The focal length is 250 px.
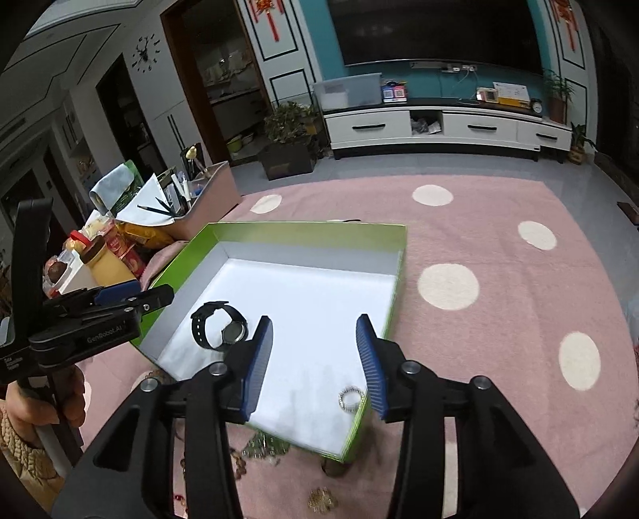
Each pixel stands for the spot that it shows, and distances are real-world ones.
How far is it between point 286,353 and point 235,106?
139.34 inches

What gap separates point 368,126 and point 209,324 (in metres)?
1.663

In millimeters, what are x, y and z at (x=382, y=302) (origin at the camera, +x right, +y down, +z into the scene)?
(71, 46, 252)

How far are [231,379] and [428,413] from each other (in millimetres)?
62

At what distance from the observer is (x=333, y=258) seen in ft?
0.949

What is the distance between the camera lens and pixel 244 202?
21.06 inches

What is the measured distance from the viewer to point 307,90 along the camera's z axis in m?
1.667

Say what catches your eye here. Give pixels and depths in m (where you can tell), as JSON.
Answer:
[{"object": "pink dotted cloth", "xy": [499, 279], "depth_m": 0.228}, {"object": "small silver ring", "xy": [350, 398]}]

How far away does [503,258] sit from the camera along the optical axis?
0.247 metres

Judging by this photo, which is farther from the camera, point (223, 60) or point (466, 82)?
point (223, 60)

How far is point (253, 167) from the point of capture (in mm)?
2243

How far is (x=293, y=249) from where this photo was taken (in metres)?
0.308

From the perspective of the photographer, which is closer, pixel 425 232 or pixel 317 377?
pixel 317 377

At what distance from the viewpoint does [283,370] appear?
22.2 cm

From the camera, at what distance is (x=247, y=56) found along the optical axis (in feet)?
8.993

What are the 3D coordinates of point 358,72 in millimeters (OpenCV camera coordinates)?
(330, -1452, 1480)

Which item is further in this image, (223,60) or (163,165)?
(223,60)

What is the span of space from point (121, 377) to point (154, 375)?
84mm
